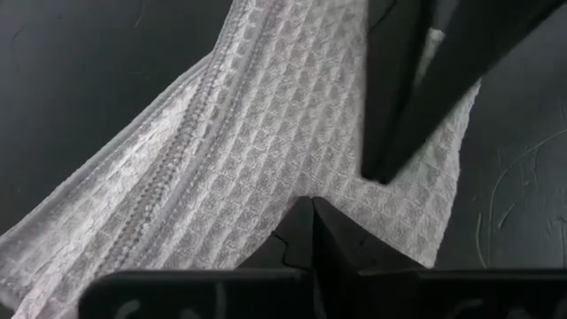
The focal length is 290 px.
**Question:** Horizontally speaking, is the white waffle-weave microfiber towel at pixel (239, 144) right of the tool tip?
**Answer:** no

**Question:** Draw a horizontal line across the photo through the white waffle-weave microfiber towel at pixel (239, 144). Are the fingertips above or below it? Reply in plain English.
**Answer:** In the photo, the fingertips are below the white waffle-weave microfiber towel at pixel (239, 144).

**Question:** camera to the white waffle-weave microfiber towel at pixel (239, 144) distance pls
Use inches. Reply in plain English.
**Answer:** Maybe 4.7 in.

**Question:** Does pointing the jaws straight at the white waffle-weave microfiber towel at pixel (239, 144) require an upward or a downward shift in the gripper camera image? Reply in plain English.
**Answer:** It has to go up to point at the white waffle-weave microfiber towel at pixel (239, 144).

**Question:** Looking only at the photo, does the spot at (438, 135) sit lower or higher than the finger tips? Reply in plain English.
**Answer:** In the photo, the spot at (438, 135) appears higher than the finger tips.

